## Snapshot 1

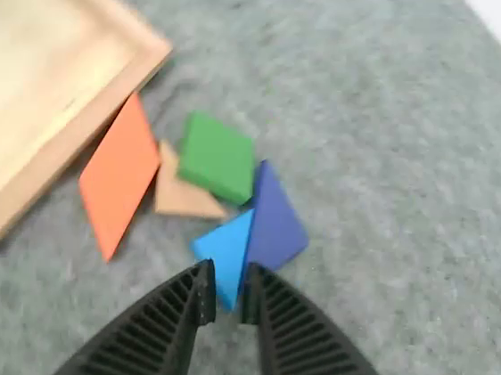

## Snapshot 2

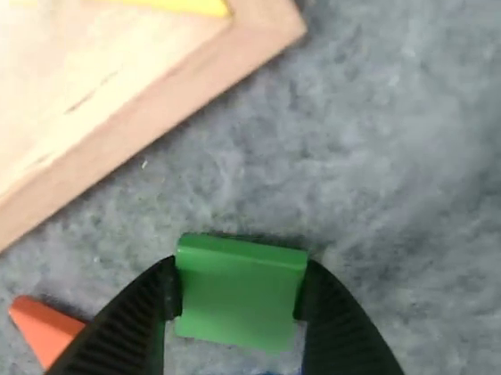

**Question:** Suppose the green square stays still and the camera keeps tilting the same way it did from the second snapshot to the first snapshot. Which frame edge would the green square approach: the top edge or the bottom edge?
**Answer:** The top edge.

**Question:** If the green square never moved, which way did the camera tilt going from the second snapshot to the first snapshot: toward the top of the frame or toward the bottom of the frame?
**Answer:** Toward the bottom of the frame.

